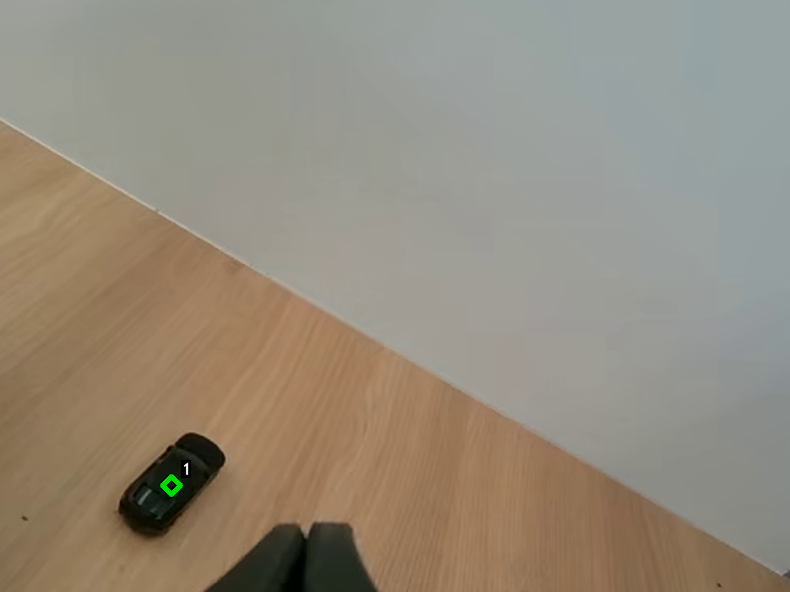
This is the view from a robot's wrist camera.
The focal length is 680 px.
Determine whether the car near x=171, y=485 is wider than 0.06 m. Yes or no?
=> No.
